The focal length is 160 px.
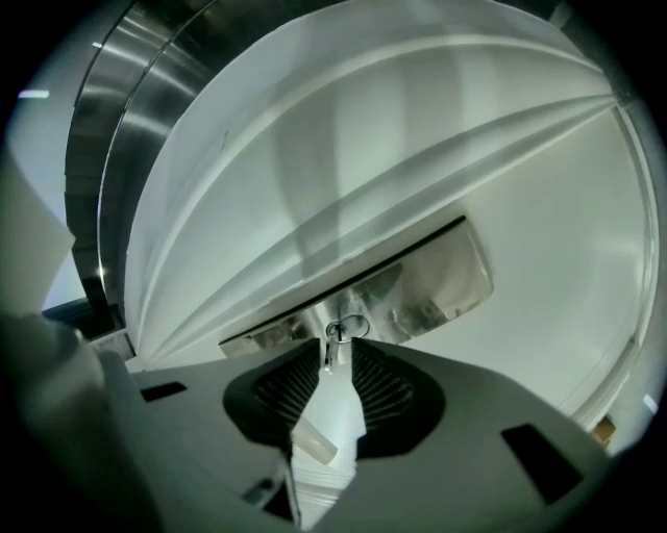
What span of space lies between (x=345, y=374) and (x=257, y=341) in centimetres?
10.5

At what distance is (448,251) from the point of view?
0.322 ft

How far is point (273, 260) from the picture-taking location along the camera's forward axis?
0.104m

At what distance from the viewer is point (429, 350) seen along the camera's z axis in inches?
4.80

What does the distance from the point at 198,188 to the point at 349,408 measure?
0.283 metres

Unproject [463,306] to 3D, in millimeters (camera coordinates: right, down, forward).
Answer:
(104, 34, 104)

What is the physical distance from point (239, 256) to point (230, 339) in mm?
149

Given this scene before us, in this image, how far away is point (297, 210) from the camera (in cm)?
8.8

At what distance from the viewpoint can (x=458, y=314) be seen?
0.106 metres

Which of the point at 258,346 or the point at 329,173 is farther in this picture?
the point at 258,346

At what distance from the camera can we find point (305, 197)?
0.276 ft

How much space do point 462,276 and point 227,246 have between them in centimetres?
17.5

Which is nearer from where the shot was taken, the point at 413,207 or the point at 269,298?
the point at 413,207

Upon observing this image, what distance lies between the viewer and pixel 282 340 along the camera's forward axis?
148 millimetres

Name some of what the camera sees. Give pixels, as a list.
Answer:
- key [328, 352]

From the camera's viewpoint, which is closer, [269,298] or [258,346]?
[269,298]

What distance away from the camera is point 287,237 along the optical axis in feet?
0.316

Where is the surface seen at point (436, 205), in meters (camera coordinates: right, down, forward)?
(0.062, -0.036, 0.082)
